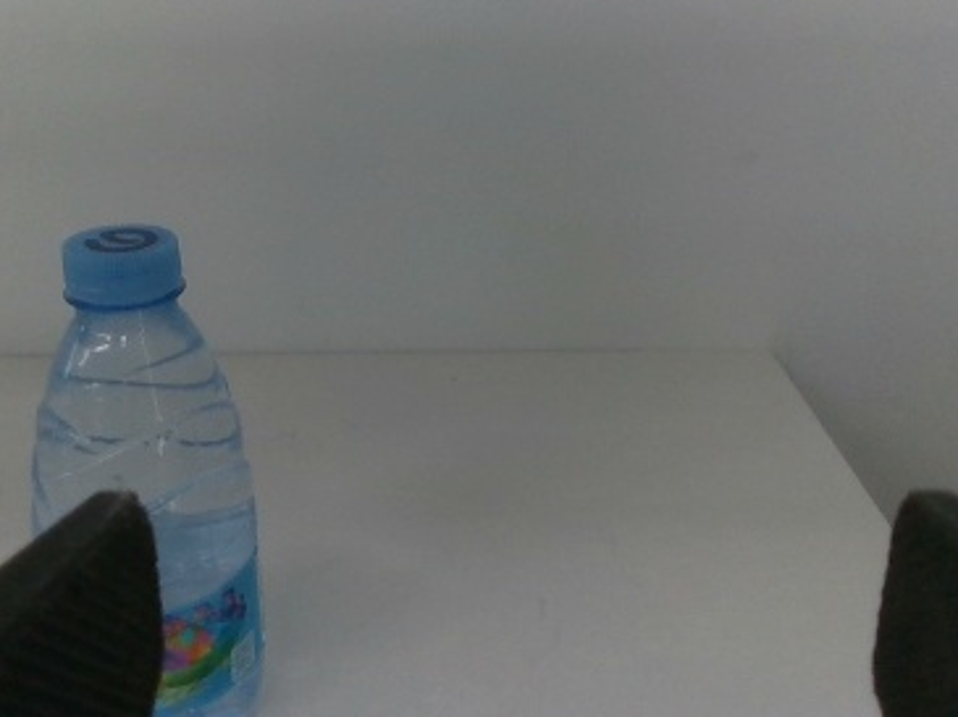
> Fingertips to the bottle at (140, 432): how far?
about 22.4 cm
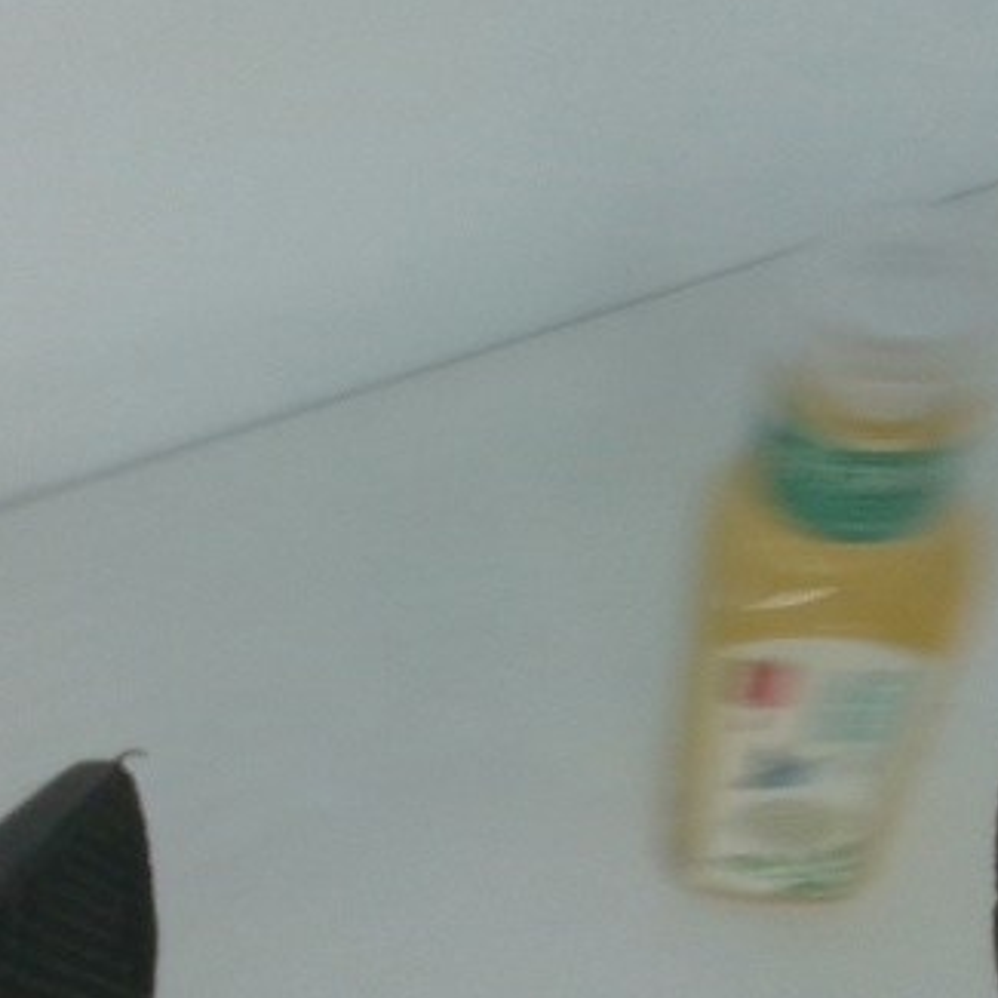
> Fingertips to the bottle at (845, 541): how far?
about 16.8 cm
